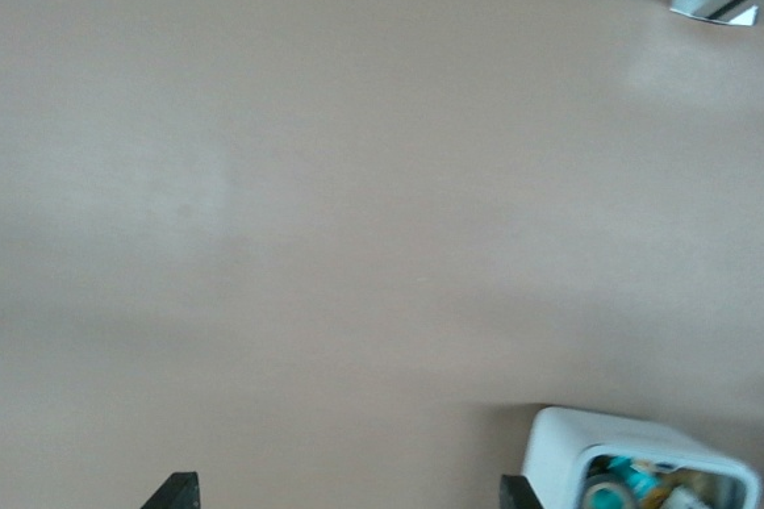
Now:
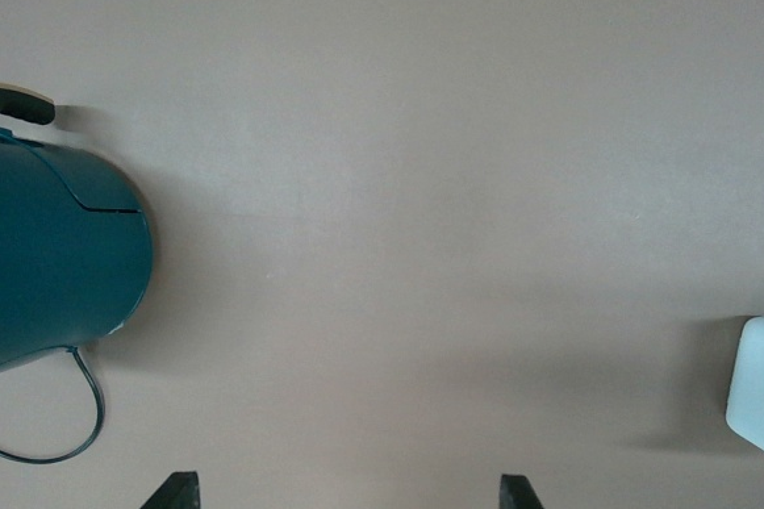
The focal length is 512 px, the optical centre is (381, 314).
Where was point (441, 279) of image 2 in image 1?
[187, 329]
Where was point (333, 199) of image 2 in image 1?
[62, 222]
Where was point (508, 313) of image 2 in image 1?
[265, 377]
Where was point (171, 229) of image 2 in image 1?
out of view
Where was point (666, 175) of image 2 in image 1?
[455, 233]
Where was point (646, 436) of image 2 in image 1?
out of view
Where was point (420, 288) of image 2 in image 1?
[162, 338]
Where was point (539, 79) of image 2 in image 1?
[312, 106]
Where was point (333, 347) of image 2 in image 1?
[56, 398]
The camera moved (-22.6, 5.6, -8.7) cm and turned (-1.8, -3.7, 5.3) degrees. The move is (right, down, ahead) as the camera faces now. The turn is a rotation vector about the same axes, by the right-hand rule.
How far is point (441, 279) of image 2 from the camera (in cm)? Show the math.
In image 1: (187, 329)
Lens distortion: small
Corrected for the turn = (187, 329) rotated by (1.8, 3.7, -5.3) degrees = (225, 329)
Shift in x = 225 - 441 = -216 px
Pixels from centre = 225 - 381 = -156 px
Depth = (focal length * move right - pixels from centre * move ahead) / shift = (512 * (-22.6) - (-156) * (-8.7)) / (-216) = (-11571.2 - 1357.2) / (-216) = -12928.4 / (-216) = 59.9 cm
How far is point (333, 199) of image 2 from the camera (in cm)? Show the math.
In image 1: (62, 222)
Lens distortion: small
Corrected for the turn = (62, 222) rotated by (1.8, 3.7, -5.3) degrees = (97, 237)
Shift in x = 97 - 333 = -236 px
Pixels from centre = 97 - 381 = -284 px
Depth = (focal length * move right - pixels from centre * move ahead) / shift = (512 * (-22.6) - (-284) * (-8.7)) / (-236) = (-11571.2 - 2470.8) / (-236) = -14042 / (-236) = 59.5 cm
